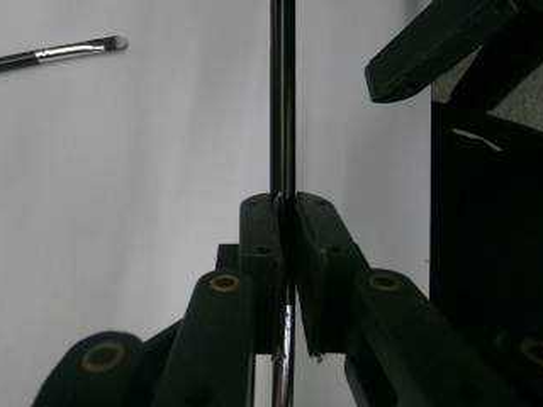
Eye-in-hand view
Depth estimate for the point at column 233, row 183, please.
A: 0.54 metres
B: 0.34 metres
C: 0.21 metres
C
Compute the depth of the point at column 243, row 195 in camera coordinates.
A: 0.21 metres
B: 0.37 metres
A
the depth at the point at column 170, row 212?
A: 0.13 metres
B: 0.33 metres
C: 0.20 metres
C
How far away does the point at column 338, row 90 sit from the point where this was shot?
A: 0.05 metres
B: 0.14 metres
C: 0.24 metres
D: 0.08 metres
C
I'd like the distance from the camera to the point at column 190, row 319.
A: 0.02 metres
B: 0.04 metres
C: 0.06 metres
C
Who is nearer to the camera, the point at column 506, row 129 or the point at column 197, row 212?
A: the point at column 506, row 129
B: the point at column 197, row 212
B
